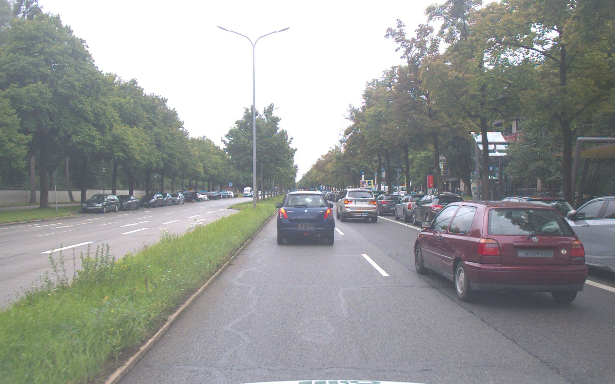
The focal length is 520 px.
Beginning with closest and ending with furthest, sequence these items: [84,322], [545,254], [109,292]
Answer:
[84,322], [109,292], [545,254]

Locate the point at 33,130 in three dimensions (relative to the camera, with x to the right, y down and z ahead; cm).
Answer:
(-1909, -382, 3542)

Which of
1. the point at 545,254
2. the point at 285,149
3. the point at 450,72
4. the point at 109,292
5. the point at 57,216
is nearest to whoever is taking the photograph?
the point at 109,292

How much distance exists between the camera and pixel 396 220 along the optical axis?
2724cm

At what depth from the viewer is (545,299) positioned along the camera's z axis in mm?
6729

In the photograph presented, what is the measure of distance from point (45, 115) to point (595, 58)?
111 ft

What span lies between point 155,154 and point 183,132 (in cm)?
2349

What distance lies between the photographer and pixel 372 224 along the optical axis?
24.4 m

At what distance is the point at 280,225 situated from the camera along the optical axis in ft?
46.1

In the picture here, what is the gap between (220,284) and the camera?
8.41 meters

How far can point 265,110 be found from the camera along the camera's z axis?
5247 cm

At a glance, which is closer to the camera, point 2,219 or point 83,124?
point 2,219

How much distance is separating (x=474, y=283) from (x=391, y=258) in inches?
183

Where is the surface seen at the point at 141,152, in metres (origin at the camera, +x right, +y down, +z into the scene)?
(-16.32, -3.35, 49.31)

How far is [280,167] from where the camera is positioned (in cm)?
6562

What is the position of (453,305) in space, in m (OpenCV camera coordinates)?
(1.91, 1.51, 7.02)

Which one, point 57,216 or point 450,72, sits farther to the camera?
point 57,216

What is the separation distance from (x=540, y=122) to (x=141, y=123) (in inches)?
1863

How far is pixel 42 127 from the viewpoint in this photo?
1447 inches

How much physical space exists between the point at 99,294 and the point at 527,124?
51.7 ft

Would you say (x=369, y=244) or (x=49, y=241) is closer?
(x=369, y=244)

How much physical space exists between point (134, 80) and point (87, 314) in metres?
55.8

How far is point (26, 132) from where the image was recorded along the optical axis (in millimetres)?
40524
